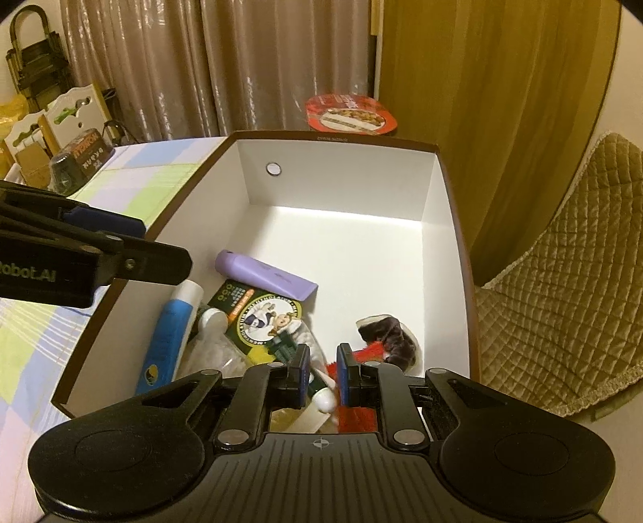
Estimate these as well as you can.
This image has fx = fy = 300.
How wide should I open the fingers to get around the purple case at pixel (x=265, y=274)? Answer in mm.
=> approximately 27 mm
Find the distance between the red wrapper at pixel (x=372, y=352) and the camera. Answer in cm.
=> approximately 22.3 cm
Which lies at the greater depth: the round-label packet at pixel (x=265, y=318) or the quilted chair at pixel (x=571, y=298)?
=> the quilted chair
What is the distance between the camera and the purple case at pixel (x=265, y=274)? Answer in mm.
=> approximately 304 mm
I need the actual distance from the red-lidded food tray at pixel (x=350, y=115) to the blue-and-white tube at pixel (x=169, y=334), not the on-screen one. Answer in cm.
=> approximately 38.3 cm
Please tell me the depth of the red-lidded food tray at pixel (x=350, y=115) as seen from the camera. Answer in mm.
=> approximately 405 mm
